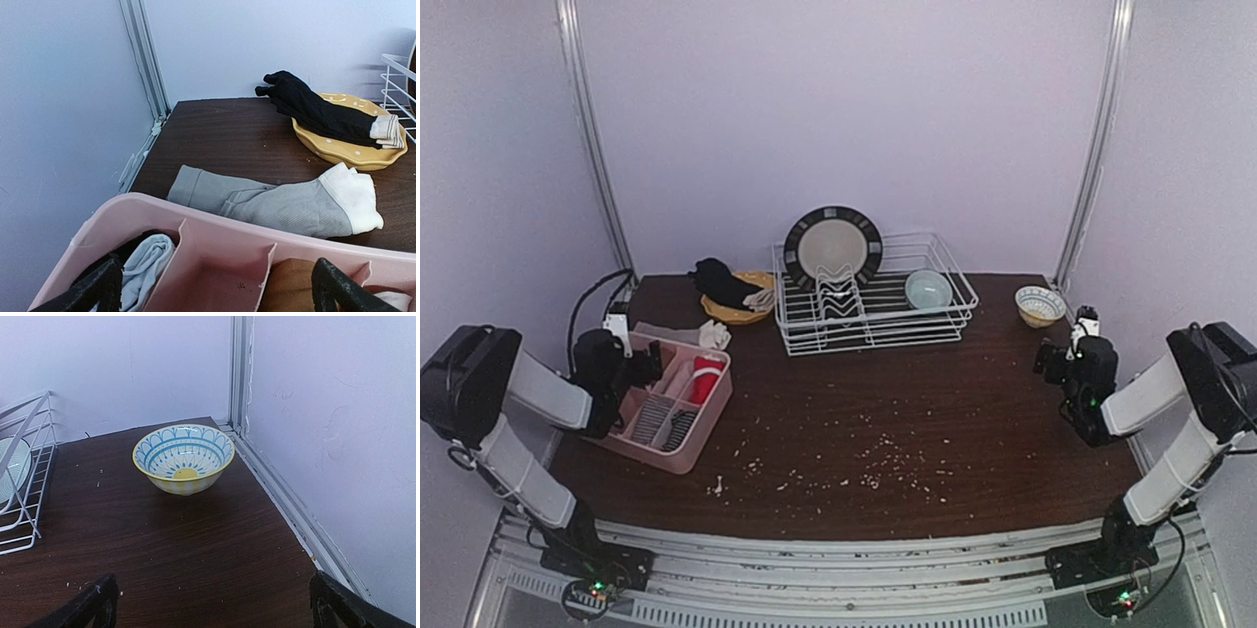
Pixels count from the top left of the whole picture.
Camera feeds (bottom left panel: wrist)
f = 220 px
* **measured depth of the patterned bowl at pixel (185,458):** 31 centimetres
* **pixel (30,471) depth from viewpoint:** 22 centimetres
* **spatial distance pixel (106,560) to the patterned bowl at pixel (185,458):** 17 centimetres
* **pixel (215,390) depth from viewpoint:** 44 centimetres
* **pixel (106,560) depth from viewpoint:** 20 centimetres
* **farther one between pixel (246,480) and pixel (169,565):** Pixel (246,480)
